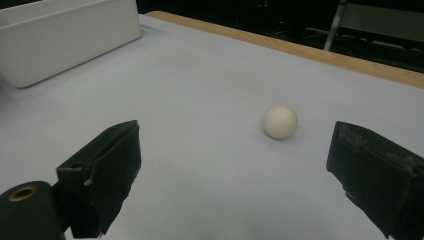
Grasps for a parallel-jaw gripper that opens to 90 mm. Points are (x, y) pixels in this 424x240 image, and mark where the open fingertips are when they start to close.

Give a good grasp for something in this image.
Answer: [[250, 114], [312, 141]]

